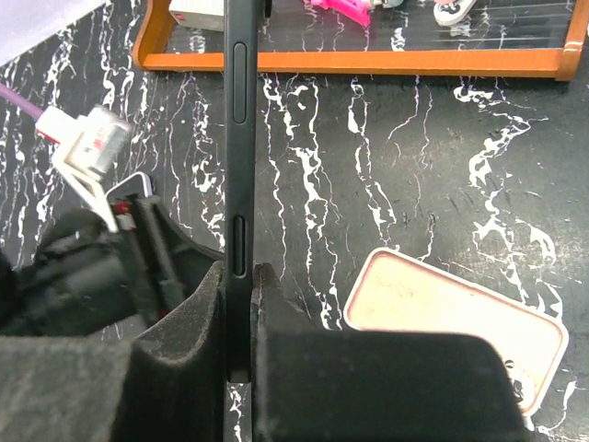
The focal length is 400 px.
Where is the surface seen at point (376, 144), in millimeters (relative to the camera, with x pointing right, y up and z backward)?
(77, 73, -388)

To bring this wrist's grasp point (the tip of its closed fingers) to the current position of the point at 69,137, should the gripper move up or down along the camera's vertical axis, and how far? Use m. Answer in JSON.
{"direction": "up", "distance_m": 0.068}

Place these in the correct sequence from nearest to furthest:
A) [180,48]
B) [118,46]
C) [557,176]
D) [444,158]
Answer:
[557,176] < [444,158] < [180,48] < [118,46]

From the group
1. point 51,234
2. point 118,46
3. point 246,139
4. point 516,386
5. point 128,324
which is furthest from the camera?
point 118,46

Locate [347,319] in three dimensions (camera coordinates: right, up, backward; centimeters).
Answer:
(4.6, -8.6, -35.4)

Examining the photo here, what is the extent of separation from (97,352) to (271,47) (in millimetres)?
485

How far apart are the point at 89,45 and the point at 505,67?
0.621 m

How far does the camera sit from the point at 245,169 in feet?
0.322

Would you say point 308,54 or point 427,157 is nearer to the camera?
point 427,157

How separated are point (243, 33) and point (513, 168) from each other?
0.308m

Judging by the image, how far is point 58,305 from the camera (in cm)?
22.3

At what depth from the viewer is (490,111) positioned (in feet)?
1.154

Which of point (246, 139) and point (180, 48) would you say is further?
point (180, 48)

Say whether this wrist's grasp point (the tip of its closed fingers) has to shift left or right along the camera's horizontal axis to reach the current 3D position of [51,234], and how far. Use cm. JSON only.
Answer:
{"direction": "left", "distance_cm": 13.4}

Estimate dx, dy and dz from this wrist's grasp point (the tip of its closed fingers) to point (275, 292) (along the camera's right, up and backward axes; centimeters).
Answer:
(1.4, -0.1, 3.6)

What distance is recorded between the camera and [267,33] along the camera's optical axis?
475 mm

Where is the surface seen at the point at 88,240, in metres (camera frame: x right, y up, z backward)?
(-0.130, -0.012, -0.241)

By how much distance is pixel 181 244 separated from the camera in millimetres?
249

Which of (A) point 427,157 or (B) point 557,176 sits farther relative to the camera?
(A) point 427,157

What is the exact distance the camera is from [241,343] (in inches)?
4.32

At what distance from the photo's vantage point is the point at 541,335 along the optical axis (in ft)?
0.965

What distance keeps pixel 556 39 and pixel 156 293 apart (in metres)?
0.368

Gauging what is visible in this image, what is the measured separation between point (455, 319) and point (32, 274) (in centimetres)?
30.1

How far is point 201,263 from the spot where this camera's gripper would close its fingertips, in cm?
12.0

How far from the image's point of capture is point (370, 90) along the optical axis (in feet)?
1.324

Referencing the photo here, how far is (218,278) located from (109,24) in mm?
669

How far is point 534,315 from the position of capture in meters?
0.299
